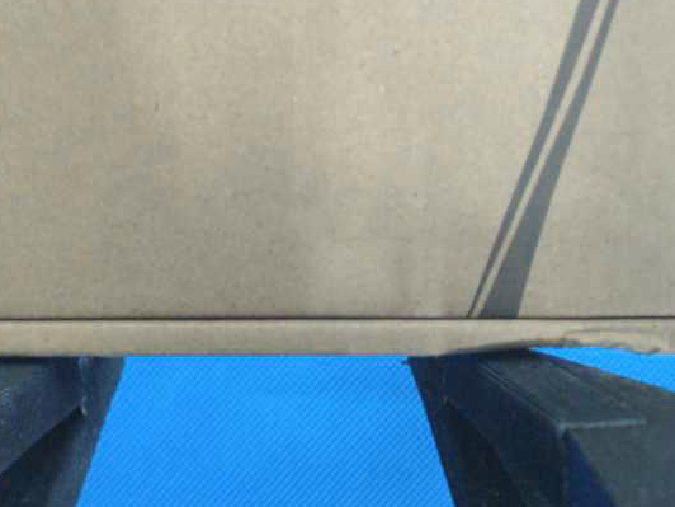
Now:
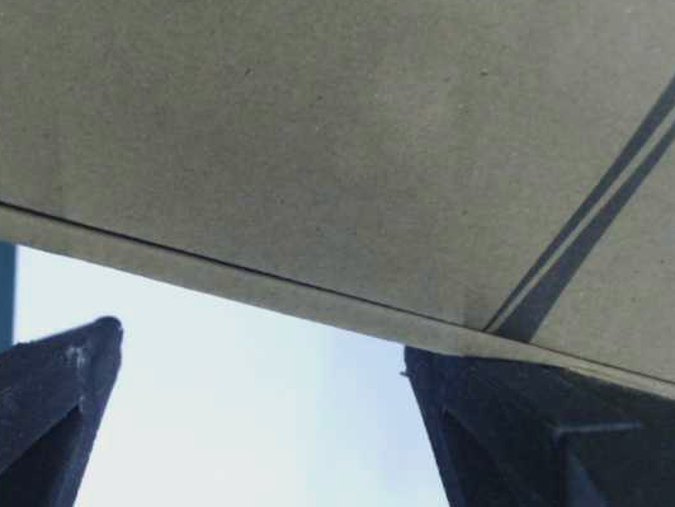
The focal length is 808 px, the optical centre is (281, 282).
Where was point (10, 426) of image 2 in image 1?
on the gripper
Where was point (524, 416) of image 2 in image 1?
on the gripper
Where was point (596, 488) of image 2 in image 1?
on the gripper
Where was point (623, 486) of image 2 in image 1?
on the gripper
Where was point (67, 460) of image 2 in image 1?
on the gripper
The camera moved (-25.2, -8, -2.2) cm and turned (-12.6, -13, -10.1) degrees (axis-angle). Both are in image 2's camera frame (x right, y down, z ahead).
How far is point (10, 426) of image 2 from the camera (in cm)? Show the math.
In image 1: it moves with the camera, so can't triangulate
Estimated depth ≈ 10.3 cm
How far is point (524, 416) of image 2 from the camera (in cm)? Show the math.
In image 1: it moves with the camera, so can't triangulate
Estimated depth ≈ 9.9 cm
